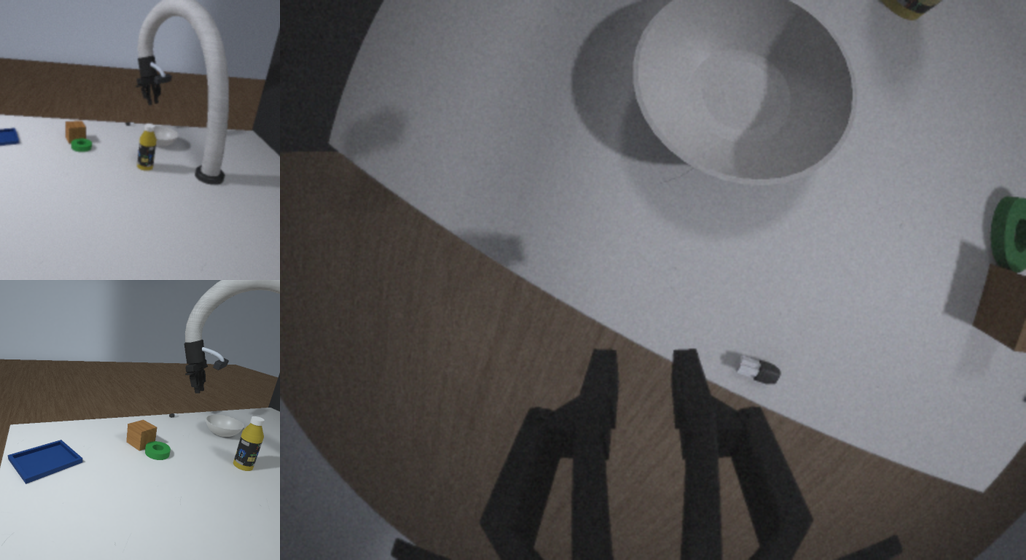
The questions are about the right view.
- From where this photo was taken, how far away is the cube at (1003, 308)?
Options: 582 mm | 154 mm | 373 mm | 240 mm
- 154 mm
- Let me know the depth of the spot at (815, 241).
Options: 356 mm | 200 mm
- 200 mm
- is the plug at (758, 371) more distant from the lens than the bowl at (745, 88)
Options: No | Yes
- Yes
- How far apart, point to point, are the plug at (758, 371) and the bowl at (745, 88)?
Options: 196 mm | 110 mm
- 196 mm
- The spot at (412, 418) or the spot at (586, 8): which one is farther away from the camera?
Options: the spot at (586, 8) | the spot at (412, 418)
- the spot at (412, 418)
- Is the spot at (464, 396) nearer the camera than the spot at (445, 44) is?
Options: Yes | No
- No
- When you look at this picture and think about how far things are from the camera, which would you say is nearer, the spot at (400, 119) or the spot at (724, 28)?
Options: the spot at (400, 119) | the spot at (724, 28)
- the spot at (724, 28)
